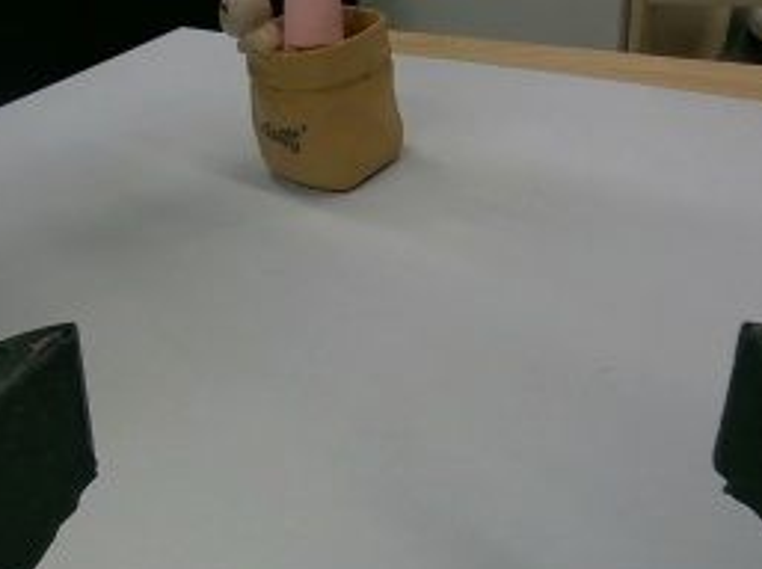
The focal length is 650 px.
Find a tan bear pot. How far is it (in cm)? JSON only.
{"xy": [327, 128], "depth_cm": 32.6}
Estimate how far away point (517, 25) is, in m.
1.484
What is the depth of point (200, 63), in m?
0.586
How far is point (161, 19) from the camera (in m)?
1.206
